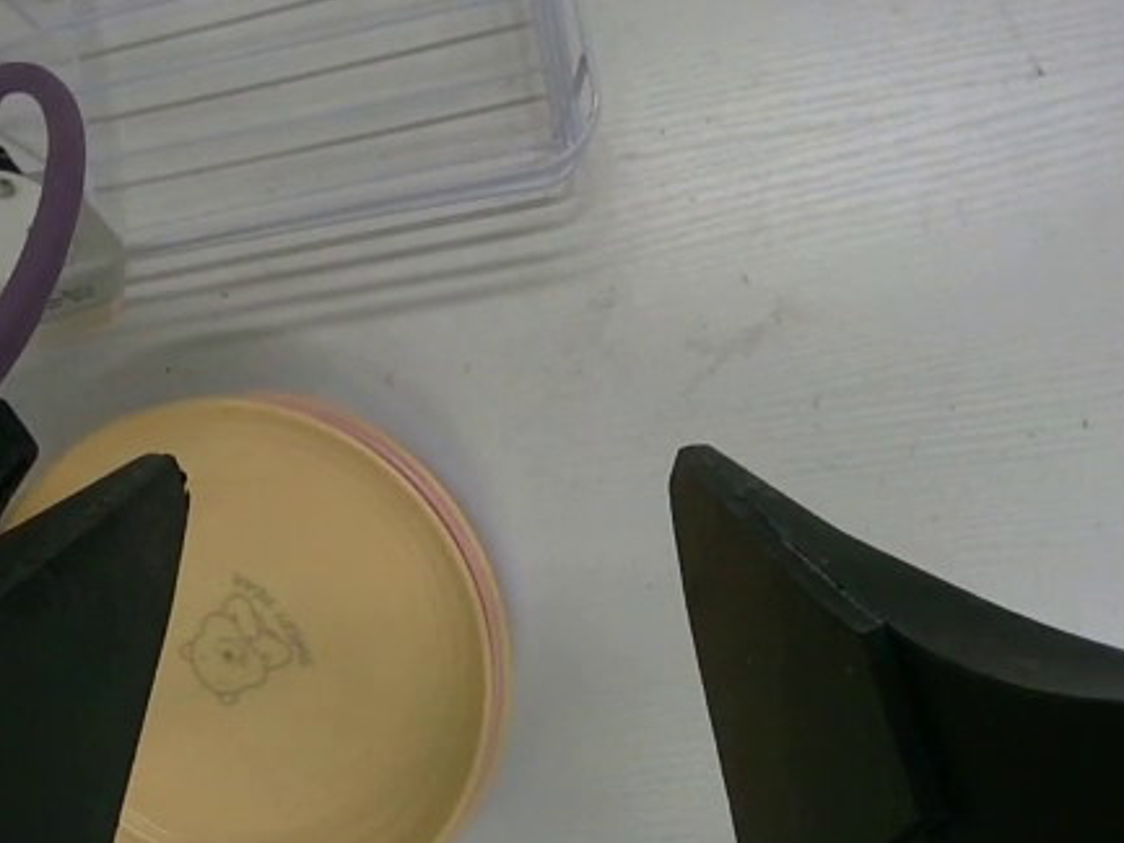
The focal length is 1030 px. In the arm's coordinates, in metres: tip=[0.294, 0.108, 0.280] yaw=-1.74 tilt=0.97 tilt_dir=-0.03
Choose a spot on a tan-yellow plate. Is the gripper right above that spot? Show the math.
Tan-yellow plate: at (320, 714)
Where the gripper would land: (589, 443)
Error right in the image ~ -0.100 m
Error up in the image ~ -0.100 m
Image right, in the arm's axes = (cos(yaw), sin(yaw)) = (cos(-1.74), sin(-1.74)) = (-0.168, -0.986)
Image up, in the arm's axes = (-sin(yaw), cos(yaw)) = (0.986, -0.168)
Move = error right * image right + error up * image up = -0.100 * (-0.168, -0.986) + (-0.100) * (0.986, -0.168) = (-0.082, 0.115) m
Target = tip + move = (0.294, 0.108) + (-0.082, 0.115) = (0.212, 0.223) m
Distance to move = sqrt((-0.082)**2 + 0.115**2) = 0.141 m
Lined up (within 0.02 m)? 0.141 >= 0.02, so no
